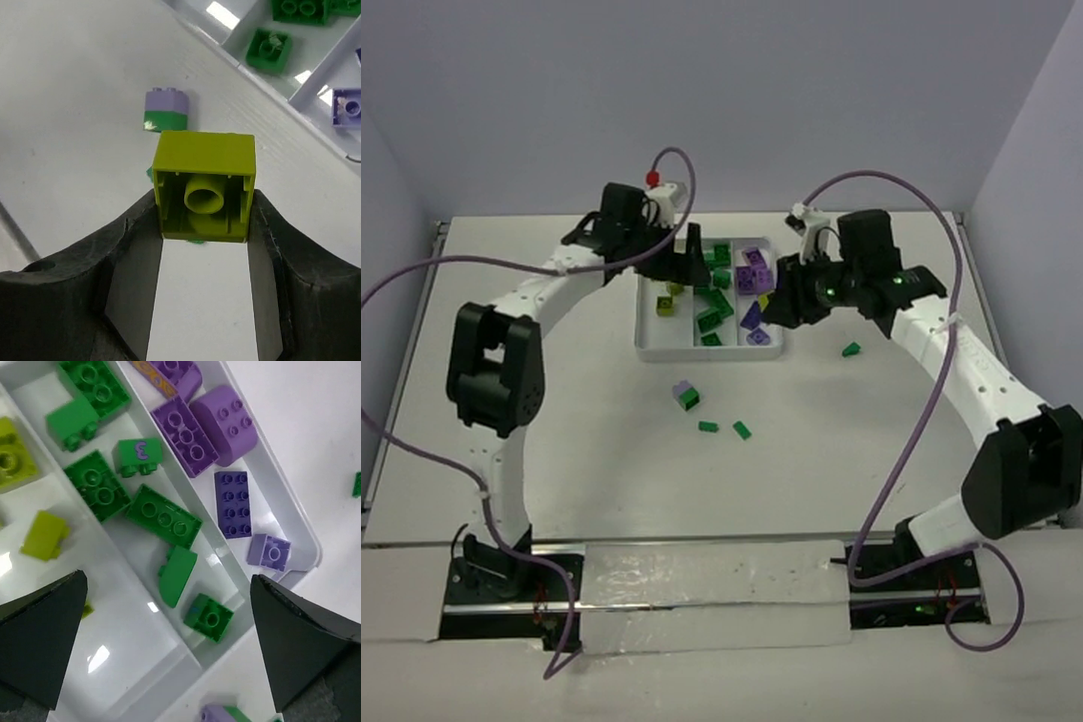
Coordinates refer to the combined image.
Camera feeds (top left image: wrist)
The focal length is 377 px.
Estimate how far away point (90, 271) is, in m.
0.07
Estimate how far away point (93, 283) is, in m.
0.07
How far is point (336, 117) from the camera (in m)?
0.31
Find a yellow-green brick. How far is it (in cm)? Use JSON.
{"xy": [203, 158], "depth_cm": 11.9}
